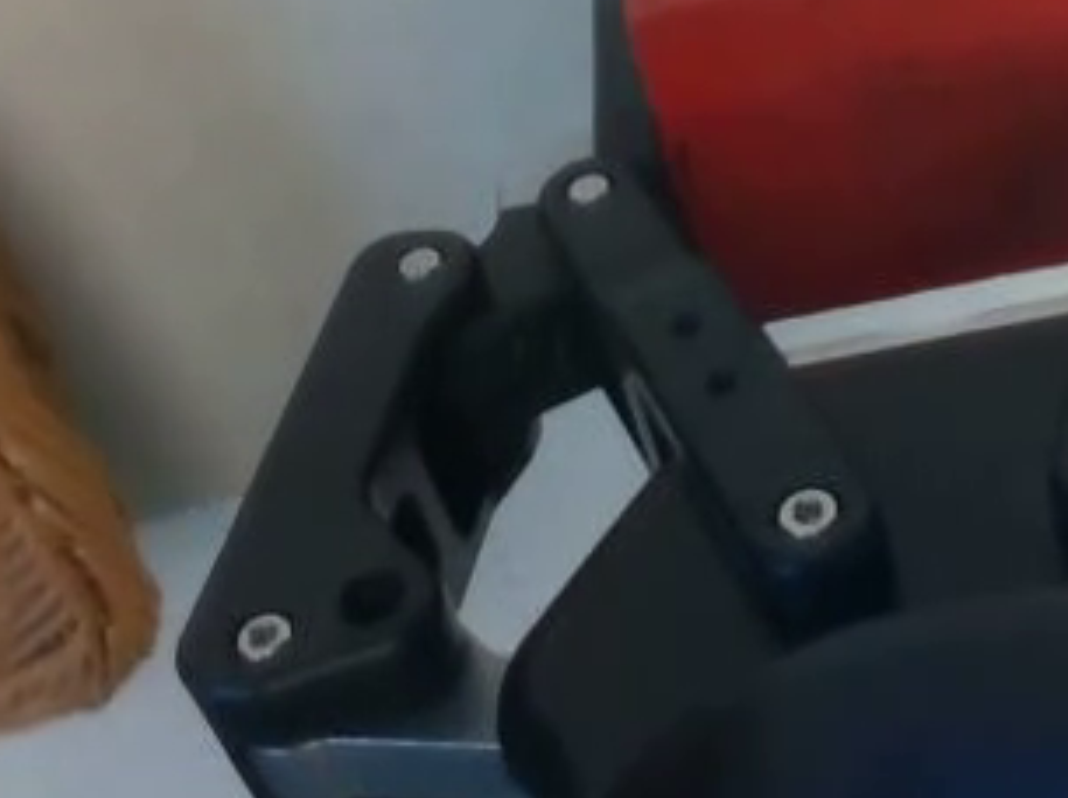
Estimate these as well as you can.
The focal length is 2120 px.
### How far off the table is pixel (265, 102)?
approximately 0.0 centimeters

